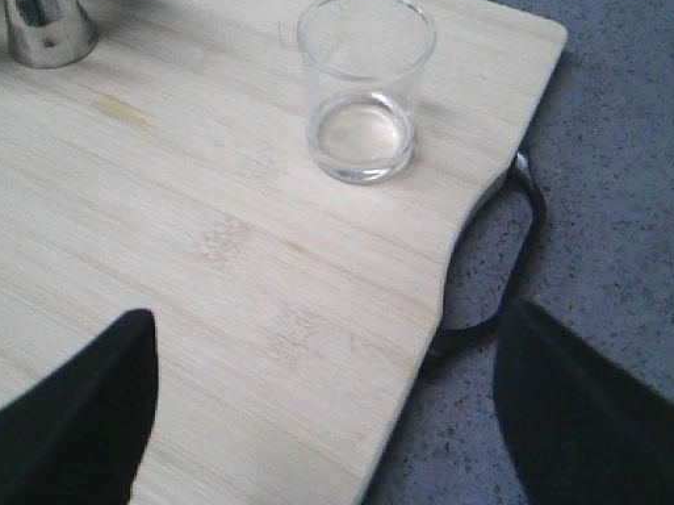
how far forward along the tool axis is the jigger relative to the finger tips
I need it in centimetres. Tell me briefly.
Around 19.3 cm forward.
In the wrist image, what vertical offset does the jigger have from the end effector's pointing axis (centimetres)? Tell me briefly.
Roughly 3.1 cm up.
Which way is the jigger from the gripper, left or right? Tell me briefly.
Left, that's it.
